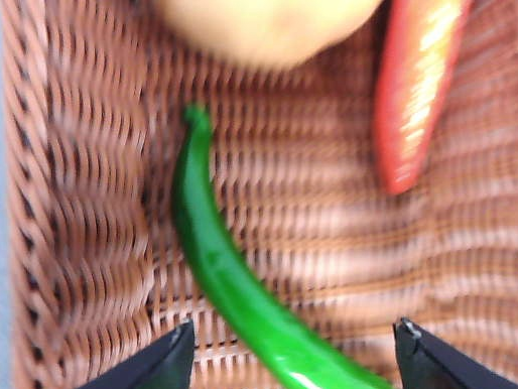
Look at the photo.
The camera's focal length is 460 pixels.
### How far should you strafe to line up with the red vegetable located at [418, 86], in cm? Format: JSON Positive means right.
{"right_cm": 5.2}

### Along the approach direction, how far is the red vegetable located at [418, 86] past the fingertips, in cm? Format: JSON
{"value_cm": 9.3}

